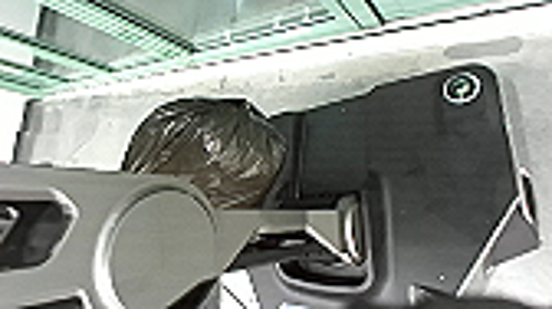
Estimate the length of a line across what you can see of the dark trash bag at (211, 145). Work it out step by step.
Physical size ≈ 21.3 cm
Endpoints: (146, 120), (274, 170)
Apparent size = √((274 − 146)² + (170 − 120)²) = 137 px
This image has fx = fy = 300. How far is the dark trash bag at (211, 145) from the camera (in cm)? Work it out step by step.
Distance = focal length × physical size / apparent size = 300 × 21.3 / 137 = 46.6 cm
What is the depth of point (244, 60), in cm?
122.5
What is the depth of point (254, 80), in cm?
117.1
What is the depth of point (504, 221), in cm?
44.1
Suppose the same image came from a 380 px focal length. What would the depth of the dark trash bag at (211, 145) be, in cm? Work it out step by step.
Distance = focal length × physical size / apparent size = 380 × 21.3 / 137 = 59.1 cm
